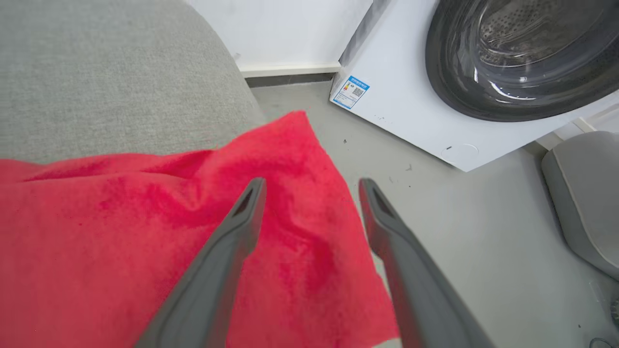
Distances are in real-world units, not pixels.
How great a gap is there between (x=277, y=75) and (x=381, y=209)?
26.29 inches

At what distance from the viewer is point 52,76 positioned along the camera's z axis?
0.15 meters

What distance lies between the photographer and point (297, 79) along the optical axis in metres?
0.73

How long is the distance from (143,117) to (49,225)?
9.1 centimetres

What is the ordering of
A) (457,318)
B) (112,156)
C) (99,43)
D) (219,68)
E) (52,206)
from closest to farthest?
(457,318), (52,206), (112,156), (99,43), (219,68)

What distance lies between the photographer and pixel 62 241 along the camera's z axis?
10.1 centimetres

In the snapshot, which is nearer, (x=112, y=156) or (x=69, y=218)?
(x=69, y=218)

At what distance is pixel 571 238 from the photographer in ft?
2.61

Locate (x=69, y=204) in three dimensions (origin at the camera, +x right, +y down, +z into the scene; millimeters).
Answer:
(-113, 16, 107)

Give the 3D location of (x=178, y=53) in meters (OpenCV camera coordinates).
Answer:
(-0.122, -0.111, 0.219)

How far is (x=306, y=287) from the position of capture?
12.9 cm

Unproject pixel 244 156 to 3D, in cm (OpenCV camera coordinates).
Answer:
(-3.8, -0.9, 14.1)

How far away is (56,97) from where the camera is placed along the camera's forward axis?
14.6cm

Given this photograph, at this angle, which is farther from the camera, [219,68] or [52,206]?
[219,68]

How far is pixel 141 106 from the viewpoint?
171 millimetres

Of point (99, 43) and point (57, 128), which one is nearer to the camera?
point (57, 128)

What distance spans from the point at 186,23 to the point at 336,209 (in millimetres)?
263

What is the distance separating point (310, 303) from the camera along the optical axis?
0.409 ft

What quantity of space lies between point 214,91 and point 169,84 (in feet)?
0.12

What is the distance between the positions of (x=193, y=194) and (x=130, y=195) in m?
0.03

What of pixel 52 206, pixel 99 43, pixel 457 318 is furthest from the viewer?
pixel 99 43

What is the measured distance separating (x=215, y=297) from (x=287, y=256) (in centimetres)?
7.9

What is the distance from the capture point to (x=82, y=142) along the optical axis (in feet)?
0.46
